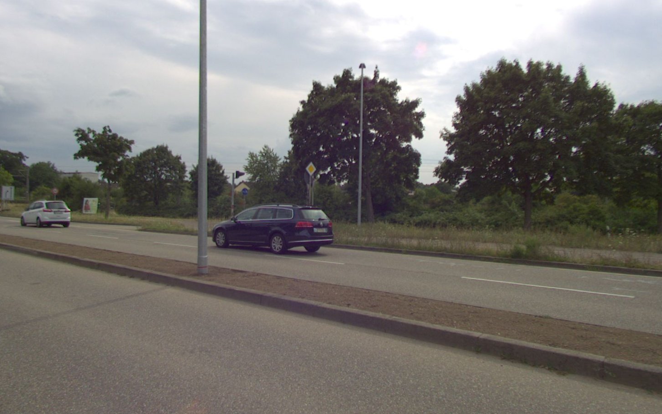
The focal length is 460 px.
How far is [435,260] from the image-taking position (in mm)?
12386

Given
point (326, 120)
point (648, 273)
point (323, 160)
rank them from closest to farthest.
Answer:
point (648, 273), point (326, 120), point (323, 160)

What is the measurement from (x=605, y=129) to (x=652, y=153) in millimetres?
5435

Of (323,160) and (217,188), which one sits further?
(217,188)

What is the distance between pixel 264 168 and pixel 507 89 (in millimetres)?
47639

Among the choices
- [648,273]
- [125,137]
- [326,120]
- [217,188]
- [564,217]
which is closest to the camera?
[648,273]

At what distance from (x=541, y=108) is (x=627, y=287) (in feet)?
78.3

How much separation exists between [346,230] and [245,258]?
3169mm

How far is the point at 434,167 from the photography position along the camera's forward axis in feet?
120

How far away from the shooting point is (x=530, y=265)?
479 inches

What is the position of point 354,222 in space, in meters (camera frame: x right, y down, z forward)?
(0.68, 0.45, 13.56)

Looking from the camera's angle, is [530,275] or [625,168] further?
[625,168]

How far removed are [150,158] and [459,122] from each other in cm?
5222

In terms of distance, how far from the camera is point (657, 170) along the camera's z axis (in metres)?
33.3

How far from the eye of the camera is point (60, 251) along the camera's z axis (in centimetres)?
1058

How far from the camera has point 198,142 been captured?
816 cm

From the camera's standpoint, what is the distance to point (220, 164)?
75978 mm

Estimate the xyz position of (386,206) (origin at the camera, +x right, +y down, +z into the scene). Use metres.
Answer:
(8.40, -0.16, 69.90)

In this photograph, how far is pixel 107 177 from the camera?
40330 mm

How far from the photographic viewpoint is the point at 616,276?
408 inches

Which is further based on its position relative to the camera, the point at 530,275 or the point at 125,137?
the point at 125,137

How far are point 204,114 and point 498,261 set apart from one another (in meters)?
8.92

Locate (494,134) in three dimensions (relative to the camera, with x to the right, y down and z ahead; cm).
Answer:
(1122, -490, 3214)
